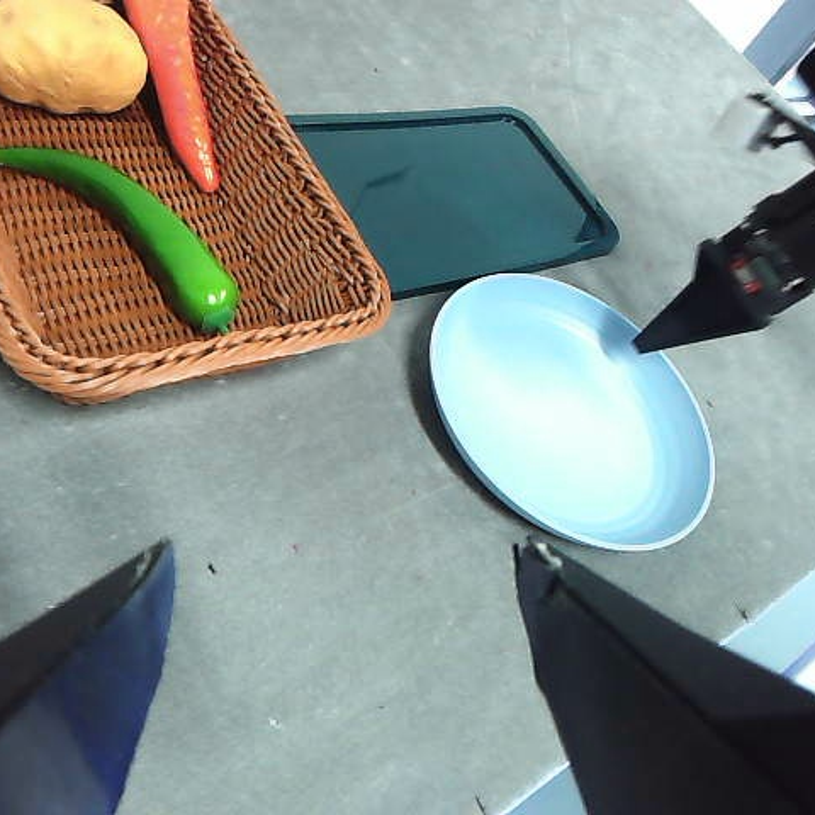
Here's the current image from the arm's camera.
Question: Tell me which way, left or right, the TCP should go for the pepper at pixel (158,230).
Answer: left

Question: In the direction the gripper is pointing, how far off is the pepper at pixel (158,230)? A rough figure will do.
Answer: about 29 cm

